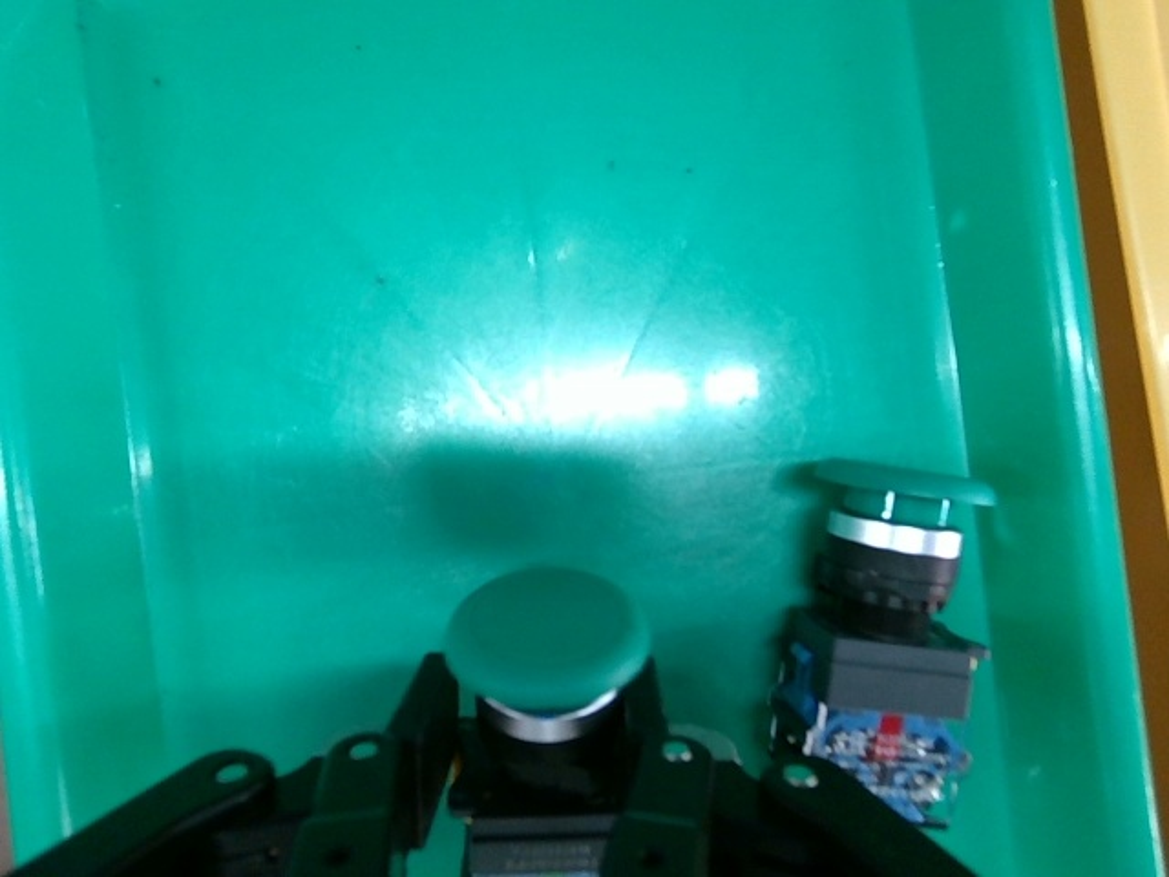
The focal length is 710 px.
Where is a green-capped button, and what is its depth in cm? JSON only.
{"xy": [545, 638], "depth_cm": 13.4}
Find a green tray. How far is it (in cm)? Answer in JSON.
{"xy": [404, 302], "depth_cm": 17.9}
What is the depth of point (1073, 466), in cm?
16.5
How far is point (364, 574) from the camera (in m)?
0.177
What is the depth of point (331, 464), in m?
0.178
